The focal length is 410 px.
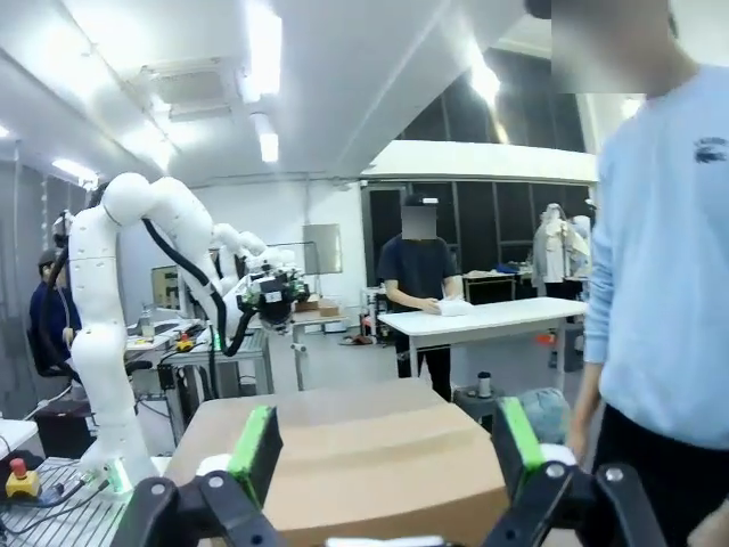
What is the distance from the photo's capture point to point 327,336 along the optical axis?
475.2 cm

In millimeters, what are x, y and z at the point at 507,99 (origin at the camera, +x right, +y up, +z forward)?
(2117, 2741, 5473)

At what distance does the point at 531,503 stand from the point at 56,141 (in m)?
3.806

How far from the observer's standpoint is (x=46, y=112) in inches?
83.20

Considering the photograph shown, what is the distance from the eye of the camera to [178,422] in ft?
6.863

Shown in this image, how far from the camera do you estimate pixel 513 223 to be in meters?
5.728

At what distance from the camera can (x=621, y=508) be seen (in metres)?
0.079

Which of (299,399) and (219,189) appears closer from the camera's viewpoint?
(299,399)

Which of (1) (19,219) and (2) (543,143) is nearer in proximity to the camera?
(1) (19,219)

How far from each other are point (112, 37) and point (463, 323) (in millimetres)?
2388

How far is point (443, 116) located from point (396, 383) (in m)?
5.117

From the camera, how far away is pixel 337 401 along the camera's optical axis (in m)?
0.973

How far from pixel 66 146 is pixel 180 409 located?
2481mm

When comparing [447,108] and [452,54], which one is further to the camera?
[447,108]

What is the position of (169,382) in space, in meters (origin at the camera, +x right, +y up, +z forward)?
(-1.092, -0.549, 2.067)

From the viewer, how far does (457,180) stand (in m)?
5.558

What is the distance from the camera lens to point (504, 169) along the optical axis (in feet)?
18.220
